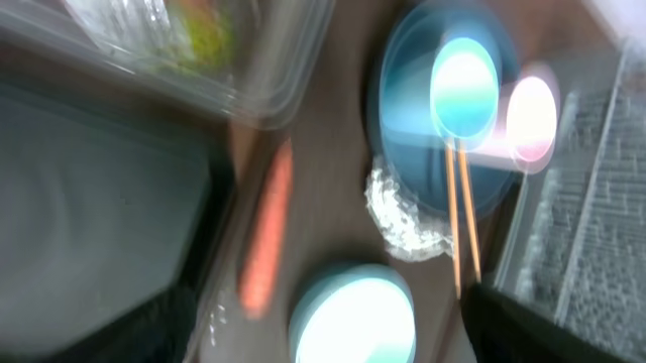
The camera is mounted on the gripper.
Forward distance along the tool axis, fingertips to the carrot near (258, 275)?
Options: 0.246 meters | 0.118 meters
0.118 meters
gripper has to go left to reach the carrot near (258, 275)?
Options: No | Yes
Yes
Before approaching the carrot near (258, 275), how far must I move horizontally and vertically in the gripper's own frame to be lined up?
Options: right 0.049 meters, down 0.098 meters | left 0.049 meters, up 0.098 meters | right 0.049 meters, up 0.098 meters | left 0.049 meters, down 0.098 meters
left 0.049 meters, down 0.098 meters
